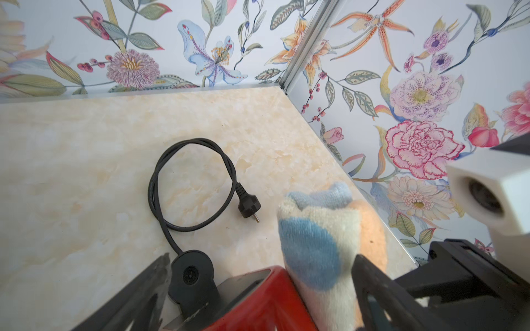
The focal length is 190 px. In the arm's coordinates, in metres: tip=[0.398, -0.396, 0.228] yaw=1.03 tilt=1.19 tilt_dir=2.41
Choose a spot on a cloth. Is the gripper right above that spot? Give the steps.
Cloth: pixel (318, 243)
Where the gripper would land: (197, 298)
Gap right in the image ≈ 0.027 m
Gap up in the image ≈ 0.010 m
Image right, in the arm's axes = (cos(yaw), sin(yaw)) = (cos(1.03), sin(1.03)) = (0.515, 0.857)
Image up, in the arm's axes = (-sin(yaw), cos(yaw)) = (-0.857, 0.515)
Move = gap right * image right + gap up * image up = 0.027 * (0.515, 0.857) + 0.010 * (-0.857, 0.515) = (0.005, 0.028) m
New position = tip + move = (0.398, -0.396) + (0.005, 0.028) = (0.403, -0.368) m
Distance to move = sqrt(0.005^2 + 0.028^2) = 0.028 m
Lined up (within 0.02 m)? 0.028 >= 0.02, so no
